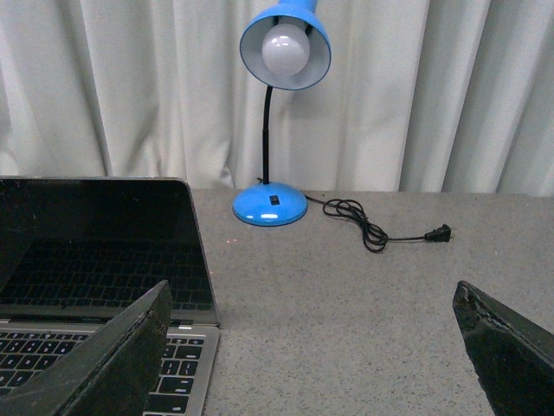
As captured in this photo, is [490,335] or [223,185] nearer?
[490,335]

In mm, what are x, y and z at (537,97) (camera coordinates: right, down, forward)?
(467, -207, 615)

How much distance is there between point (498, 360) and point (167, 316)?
0.278 ft

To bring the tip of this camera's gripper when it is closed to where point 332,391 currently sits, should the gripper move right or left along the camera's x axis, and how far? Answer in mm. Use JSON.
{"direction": "right", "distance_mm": 46}

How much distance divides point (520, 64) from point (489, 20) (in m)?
0.09

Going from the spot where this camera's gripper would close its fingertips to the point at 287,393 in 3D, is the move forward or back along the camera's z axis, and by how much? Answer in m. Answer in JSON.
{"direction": "forward", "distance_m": 0.234}

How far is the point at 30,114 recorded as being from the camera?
62.2 cm

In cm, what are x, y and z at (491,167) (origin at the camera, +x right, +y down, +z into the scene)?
(41.8, -8.7, 66.9)

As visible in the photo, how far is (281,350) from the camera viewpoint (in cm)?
37.7

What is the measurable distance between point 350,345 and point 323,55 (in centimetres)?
34.6

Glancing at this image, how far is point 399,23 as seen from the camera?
1.793ft

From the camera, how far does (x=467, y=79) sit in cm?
58.1

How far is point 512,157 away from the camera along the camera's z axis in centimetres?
67.8

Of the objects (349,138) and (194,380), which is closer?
(194,380)

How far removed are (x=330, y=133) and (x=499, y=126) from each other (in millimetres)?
309

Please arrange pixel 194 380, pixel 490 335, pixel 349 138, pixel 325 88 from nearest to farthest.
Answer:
pixel 490 335
pixel 194 380
pixel 325 88
pixel 349 138

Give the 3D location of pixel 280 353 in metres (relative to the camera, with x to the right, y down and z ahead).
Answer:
(0.003, 0.153, 0.374)

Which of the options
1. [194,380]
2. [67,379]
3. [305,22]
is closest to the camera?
[67,379]

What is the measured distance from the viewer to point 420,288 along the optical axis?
1.508 feet

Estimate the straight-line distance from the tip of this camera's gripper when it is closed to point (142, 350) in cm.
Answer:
4.5

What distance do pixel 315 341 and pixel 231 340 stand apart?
95 millimetres

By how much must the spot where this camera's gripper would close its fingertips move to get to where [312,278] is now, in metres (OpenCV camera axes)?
(0.040, 0.069, 0.377)

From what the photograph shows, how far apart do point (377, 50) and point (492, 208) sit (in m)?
0.36

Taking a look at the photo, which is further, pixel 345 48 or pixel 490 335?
pixel 345 48

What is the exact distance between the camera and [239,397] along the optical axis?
331 mm

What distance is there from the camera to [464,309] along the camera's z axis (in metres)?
0.09

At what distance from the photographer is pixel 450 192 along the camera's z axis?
2.279 feet
